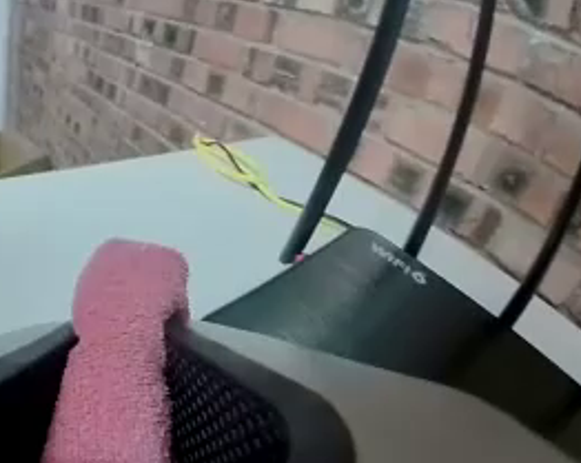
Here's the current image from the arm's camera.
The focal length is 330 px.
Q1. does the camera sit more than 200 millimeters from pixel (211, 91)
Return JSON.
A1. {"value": true}

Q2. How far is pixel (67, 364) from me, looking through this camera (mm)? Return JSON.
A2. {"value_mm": 80}

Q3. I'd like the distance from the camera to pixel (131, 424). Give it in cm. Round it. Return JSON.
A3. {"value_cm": 7}

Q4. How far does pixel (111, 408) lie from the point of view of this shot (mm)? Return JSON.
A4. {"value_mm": 74}

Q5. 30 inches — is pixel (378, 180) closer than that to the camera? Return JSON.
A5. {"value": true}

